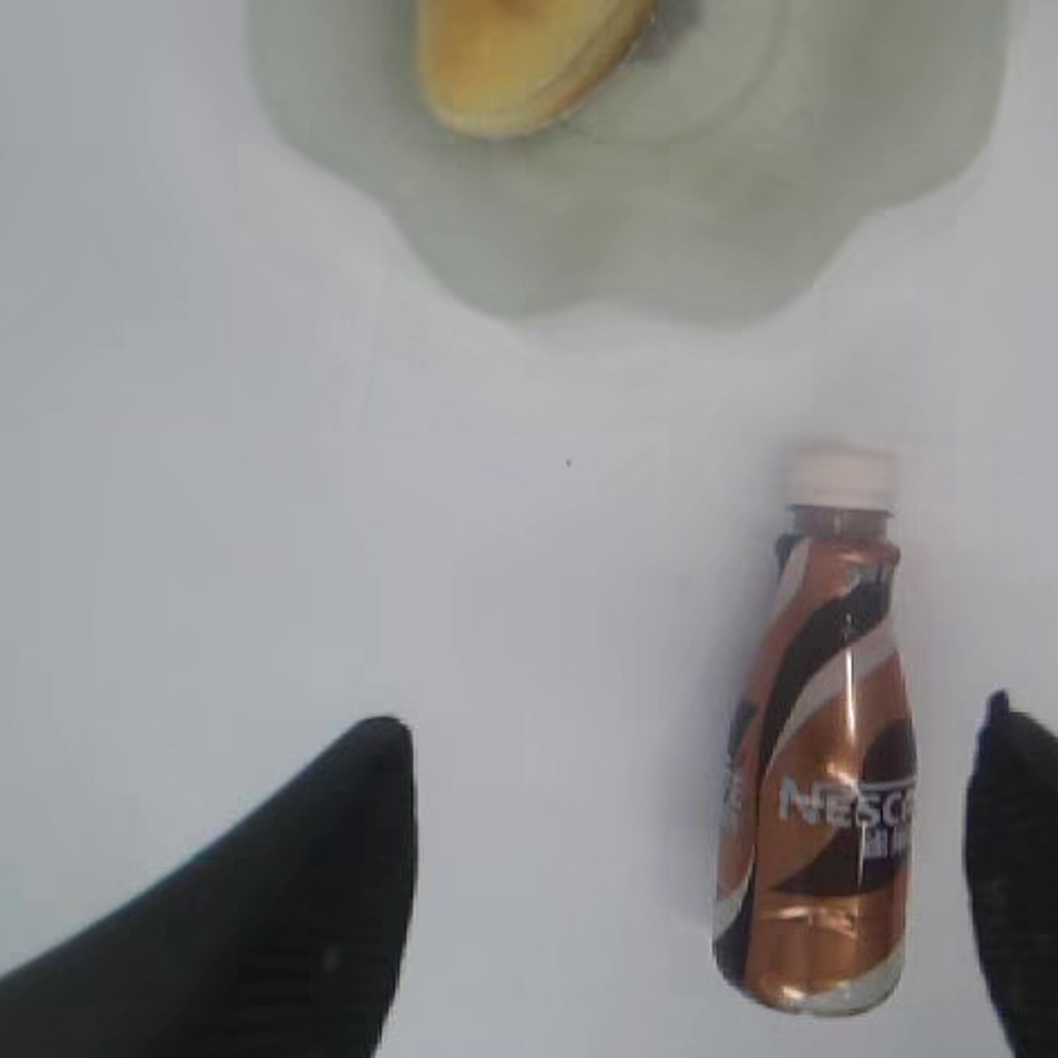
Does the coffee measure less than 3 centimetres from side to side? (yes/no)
no
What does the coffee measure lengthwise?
approximately 15.9 centimetres
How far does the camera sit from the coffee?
approximately 31.0 centimetres
